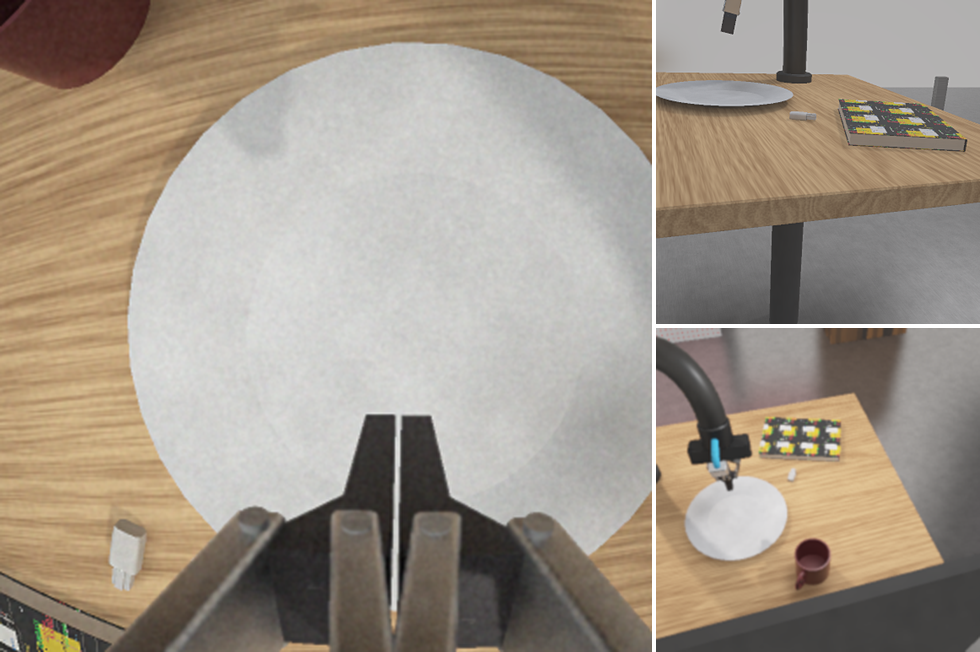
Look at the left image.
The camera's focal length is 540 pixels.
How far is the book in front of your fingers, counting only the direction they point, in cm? 7.2 centimeters
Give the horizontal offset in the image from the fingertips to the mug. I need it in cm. left 13.9 centimeters
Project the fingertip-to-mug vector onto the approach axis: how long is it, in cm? 9.8 centimeters
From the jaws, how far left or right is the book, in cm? left 21.0 centimeters
